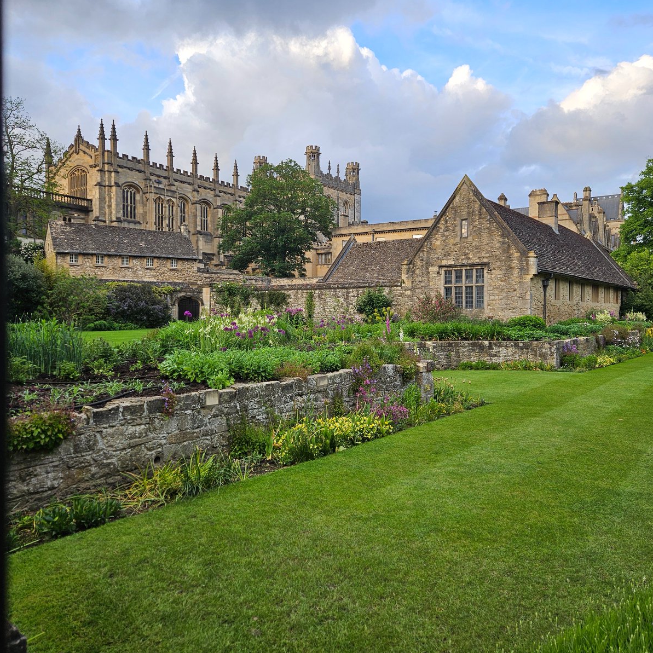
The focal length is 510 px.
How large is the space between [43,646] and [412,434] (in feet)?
20.8

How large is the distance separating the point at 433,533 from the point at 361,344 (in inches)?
220

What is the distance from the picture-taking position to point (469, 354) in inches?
705

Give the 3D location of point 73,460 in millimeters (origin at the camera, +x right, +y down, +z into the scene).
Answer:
(-2595, 1373, 5223)

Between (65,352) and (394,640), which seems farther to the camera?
(65,352)

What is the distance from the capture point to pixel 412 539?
477 centimetres

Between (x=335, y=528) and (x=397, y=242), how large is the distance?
91.3 feet

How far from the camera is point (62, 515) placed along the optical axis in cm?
484

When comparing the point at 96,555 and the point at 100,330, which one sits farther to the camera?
the point at 100,330

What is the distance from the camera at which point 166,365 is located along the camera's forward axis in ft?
24.3

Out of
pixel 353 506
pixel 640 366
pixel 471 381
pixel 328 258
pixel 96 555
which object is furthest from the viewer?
pixel 328 258

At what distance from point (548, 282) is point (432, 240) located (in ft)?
18.5

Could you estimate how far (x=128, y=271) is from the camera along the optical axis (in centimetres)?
3972

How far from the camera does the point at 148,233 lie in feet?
142

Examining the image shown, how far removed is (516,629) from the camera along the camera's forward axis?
11.3ft

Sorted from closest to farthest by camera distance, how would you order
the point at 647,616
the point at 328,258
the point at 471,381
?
1. the point at 647,616
2. the point at 471,381
3. the point at 328,258

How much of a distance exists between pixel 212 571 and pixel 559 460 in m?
5.13

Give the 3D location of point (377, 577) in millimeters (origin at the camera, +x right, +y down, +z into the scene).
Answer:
(413, 2038, 4138)

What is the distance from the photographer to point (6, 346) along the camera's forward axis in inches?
36.0

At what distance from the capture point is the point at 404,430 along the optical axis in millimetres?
9021

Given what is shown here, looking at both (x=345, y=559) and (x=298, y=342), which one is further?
(x=298, y=342)

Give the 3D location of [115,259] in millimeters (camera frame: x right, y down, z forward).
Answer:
(-16272, -5145, 39312)

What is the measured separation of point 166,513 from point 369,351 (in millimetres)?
5390
